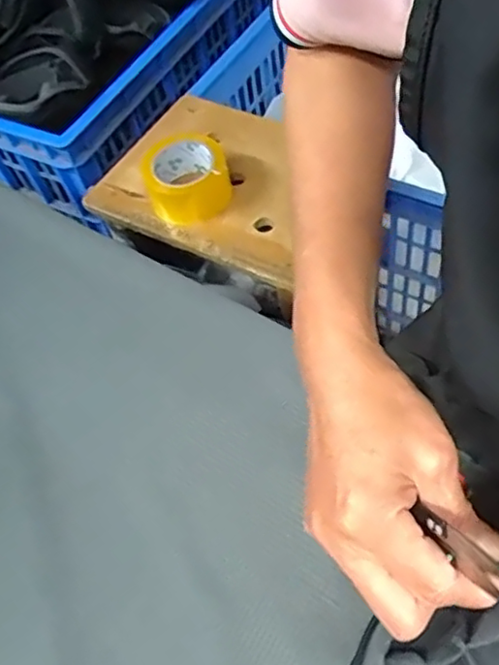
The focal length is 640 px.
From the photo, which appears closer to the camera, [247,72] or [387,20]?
[387,20]

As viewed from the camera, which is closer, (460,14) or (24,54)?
(460,14)

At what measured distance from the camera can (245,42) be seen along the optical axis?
1.136 meters

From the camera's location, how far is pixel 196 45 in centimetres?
127.1

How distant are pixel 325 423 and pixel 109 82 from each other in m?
1.001

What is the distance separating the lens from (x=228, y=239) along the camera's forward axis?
2.652 ft

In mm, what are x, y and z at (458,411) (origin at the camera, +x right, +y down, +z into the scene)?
(116, 43, 346)

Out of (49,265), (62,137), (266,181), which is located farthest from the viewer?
(62,137)

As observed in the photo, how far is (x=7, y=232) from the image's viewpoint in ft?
1.815

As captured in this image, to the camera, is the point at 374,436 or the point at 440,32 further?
the point at 374,436

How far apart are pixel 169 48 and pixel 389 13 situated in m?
1.015

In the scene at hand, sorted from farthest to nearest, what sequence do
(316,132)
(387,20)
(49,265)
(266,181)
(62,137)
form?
(62,137) → (266,181) → (49,265) → (316,132) → (387,20)

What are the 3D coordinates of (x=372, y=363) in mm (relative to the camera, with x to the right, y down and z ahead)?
(52, 12, 265)

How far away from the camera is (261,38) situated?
115.4 centimetres

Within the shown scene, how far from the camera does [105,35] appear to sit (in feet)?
3.722

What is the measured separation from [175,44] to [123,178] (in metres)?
0.443

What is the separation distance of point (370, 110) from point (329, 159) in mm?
40

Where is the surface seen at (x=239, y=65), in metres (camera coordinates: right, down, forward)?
(-0.016, -0.486, 1.138)

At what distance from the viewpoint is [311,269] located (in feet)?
0.964

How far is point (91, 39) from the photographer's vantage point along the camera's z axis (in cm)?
112.7

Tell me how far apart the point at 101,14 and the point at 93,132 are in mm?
221

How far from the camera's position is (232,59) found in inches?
43.97

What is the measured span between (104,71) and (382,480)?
43.33 inches
